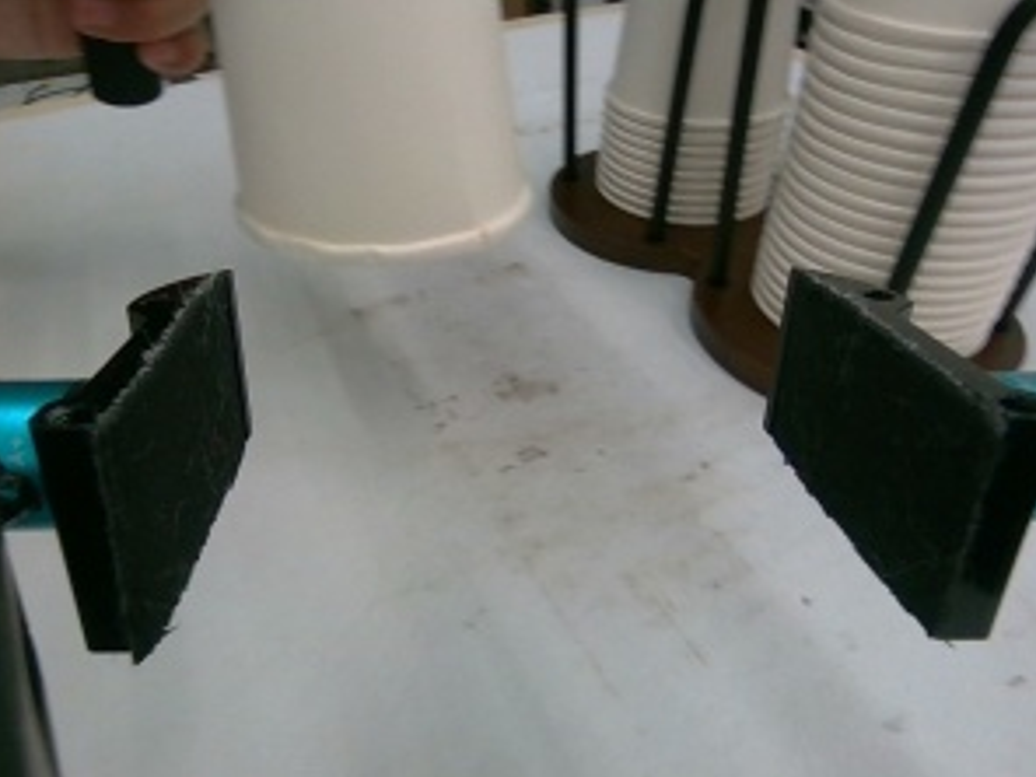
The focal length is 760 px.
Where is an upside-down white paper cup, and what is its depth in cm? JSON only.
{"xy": [362, 89], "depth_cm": 14.4}
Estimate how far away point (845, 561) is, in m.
0.196
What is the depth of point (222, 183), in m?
0.392
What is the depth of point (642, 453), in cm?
22.9
